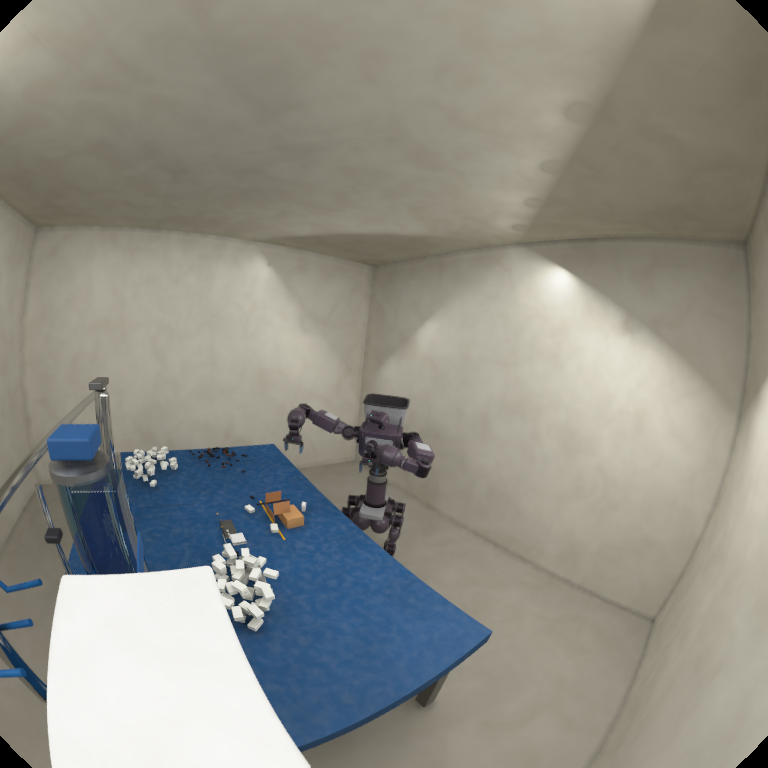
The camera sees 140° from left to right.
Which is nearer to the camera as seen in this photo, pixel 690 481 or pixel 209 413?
pixel 690 481

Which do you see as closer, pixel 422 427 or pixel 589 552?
pixel 589 552

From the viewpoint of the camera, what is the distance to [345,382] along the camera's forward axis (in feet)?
14.83

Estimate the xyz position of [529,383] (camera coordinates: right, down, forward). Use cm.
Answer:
(129.6, -0.4, 259.2)

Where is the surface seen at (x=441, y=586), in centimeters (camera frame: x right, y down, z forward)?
(47.4, 167.0, 218.9)

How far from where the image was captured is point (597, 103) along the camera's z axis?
681 millimetres

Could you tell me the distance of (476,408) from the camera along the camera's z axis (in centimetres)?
306.2

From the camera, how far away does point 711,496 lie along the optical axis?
4.100 feet

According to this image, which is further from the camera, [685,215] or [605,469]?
[605,469]

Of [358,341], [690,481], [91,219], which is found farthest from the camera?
[358,341]

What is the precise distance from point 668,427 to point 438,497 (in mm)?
2542

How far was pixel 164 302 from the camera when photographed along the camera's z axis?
2843 mm

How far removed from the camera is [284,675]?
2.309ft

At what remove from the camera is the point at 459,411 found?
323.6 centimetres

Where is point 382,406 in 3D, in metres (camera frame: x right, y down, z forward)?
(-0.011, 0.166, 2.311)

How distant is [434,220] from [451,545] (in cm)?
305.0

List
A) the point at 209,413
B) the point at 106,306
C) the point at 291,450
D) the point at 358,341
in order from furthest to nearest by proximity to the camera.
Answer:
the point at 358,341, the point at 291,450, the point at 209,413, the point at 106,306

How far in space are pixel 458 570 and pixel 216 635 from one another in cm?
252.3

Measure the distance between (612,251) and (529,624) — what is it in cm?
297.0

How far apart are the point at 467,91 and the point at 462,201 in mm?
1150

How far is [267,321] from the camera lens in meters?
3.66

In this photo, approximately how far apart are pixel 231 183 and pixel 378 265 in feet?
9.08

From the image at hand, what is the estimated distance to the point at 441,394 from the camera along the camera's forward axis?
343.9 cm
